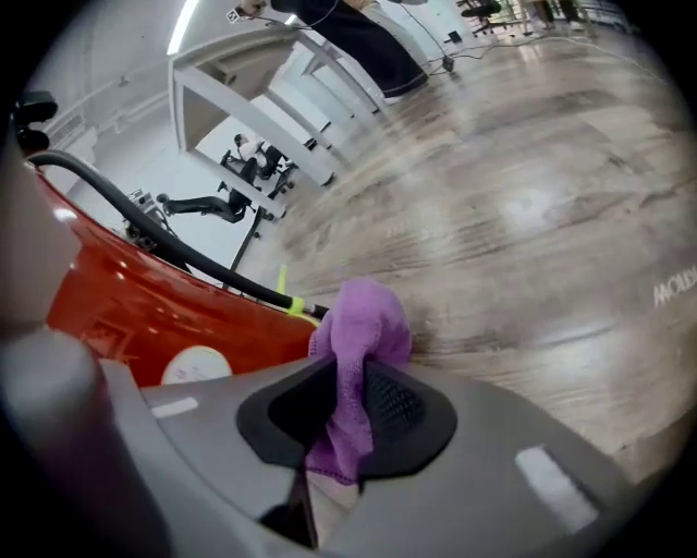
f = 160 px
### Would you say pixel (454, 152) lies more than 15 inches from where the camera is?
No.

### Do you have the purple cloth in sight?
Yes.

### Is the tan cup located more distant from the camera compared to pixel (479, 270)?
No tan cup in view.

